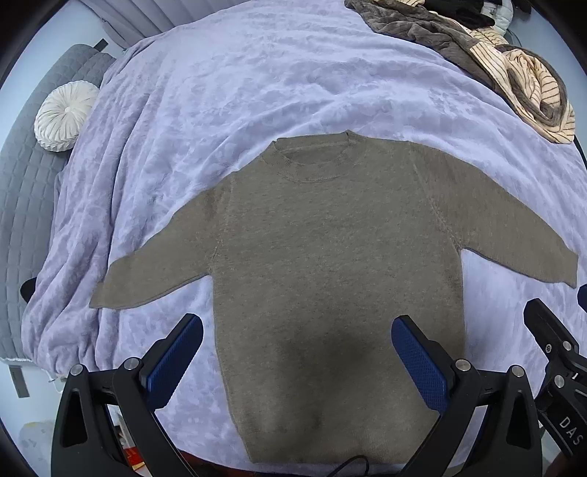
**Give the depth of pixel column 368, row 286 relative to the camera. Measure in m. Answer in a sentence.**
The estimated depth of pixel column 368, row 286 from the camera is 0.312 m.

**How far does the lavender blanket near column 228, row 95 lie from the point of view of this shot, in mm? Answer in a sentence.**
The range from the camera to the lavender blanket near column 228, row 95 is 441 mm.

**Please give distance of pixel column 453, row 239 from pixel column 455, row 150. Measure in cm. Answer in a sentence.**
The vector from pixel column 453, row 239 to pixel column 455, row 150 has a length of 16.4 cm.

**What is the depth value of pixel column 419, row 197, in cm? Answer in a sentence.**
From the lens, pixel column 419, row 197 is about 31.0 cm away.

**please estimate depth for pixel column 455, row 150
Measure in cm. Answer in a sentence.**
From the viewpoint of this photo, pixel column 455, row 150 is 29.5 cm away.

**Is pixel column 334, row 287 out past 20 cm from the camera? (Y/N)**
Y

